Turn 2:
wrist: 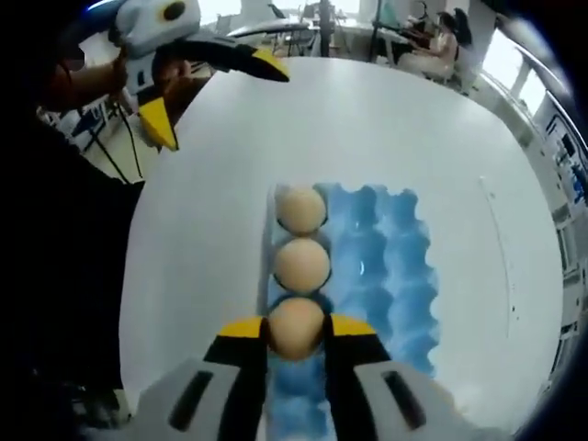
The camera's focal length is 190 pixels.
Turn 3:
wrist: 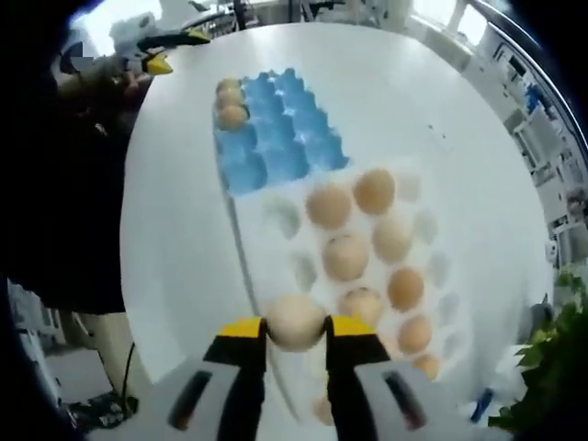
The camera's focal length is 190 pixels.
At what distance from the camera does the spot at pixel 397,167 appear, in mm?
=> The camera is 204mm from the spot at pixel 397,167.
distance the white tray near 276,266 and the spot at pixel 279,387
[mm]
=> I'd say 150mm.
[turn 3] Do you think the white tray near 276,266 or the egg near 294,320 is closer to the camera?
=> The egg is closer to the camera.
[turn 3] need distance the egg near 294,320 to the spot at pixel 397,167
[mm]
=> They're about 204mm apart.
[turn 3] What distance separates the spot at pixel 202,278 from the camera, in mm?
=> Depth: 201mm.
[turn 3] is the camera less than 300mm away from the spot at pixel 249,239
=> Yes.
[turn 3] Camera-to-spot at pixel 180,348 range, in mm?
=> About 177mm.
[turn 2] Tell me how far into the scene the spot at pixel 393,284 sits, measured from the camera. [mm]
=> About 131mm from the camera.
